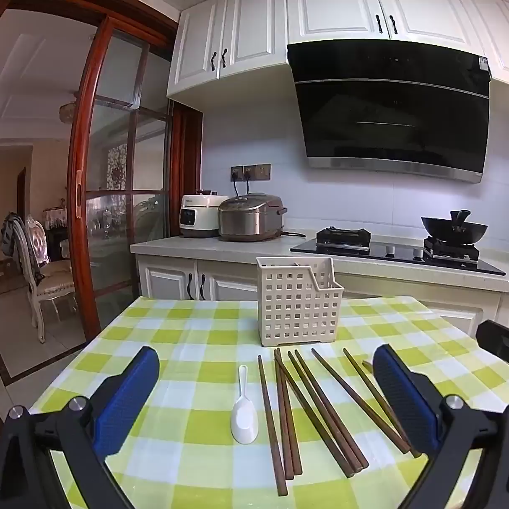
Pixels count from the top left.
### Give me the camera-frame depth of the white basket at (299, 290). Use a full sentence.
The z-distance from the camera to the white basket at (299, 290) is 42.7 cm.

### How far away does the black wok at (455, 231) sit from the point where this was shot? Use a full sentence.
Measured from the camera, the black wok at (455, 231) is 74.5 cm away.

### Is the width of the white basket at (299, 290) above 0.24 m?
nope

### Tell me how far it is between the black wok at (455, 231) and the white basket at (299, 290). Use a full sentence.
The real-world distance between the black wok at (455, 231) and the white basket at (299, 290) is approximately 72.6 cm.

